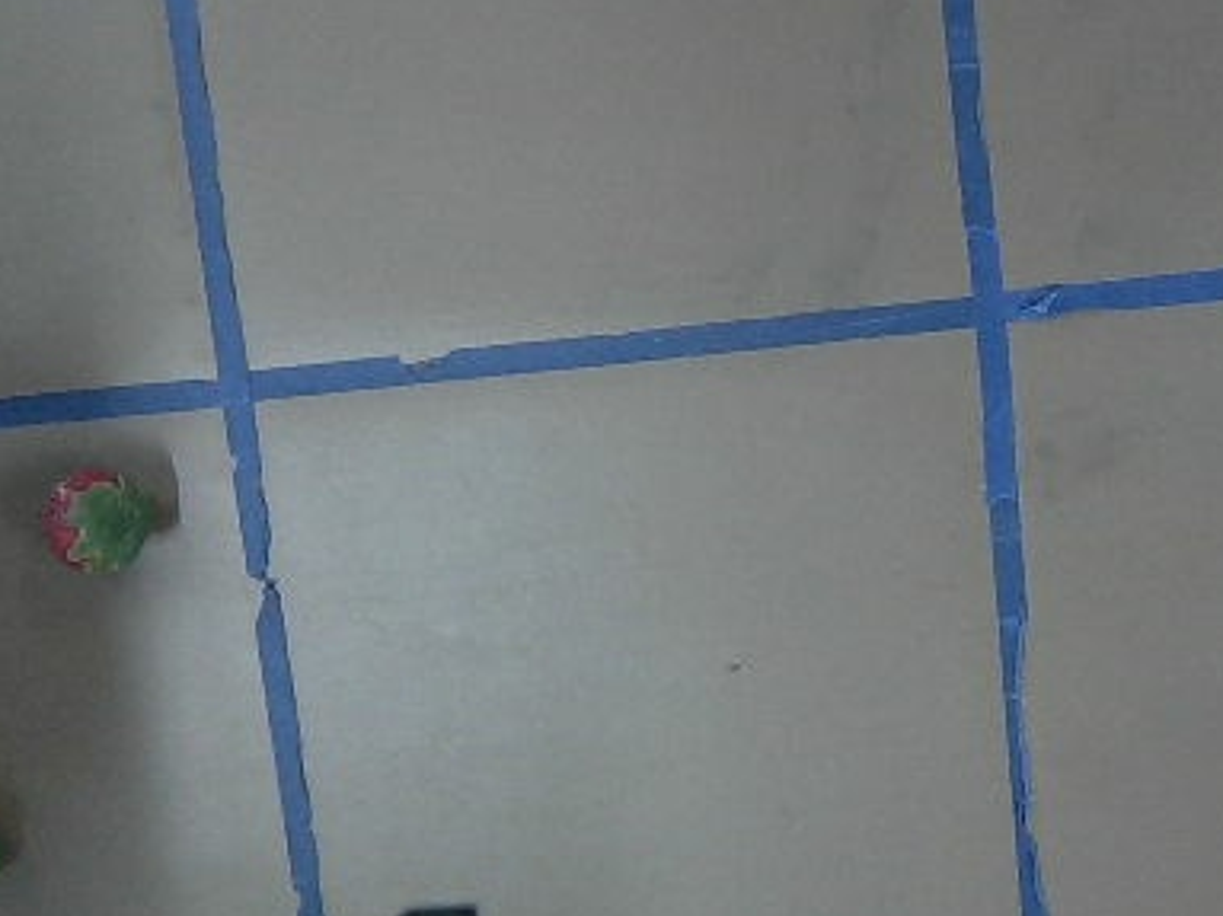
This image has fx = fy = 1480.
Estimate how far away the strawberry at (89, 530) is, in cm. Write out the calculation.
Physical size ≈ 3.2 cm
Edges: (68, 566), (123, 476)
Size in pixels = √((123 - 68)² + (566 - 476)²) = 105 px
Distance = focal length × physical size / size in pixels = 1480 × 3.2 / 105 = 45.1 cm
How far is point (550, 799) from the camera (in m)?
0.495
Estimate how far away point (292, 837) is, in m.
0.498
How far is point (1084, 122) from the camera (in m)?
0.466
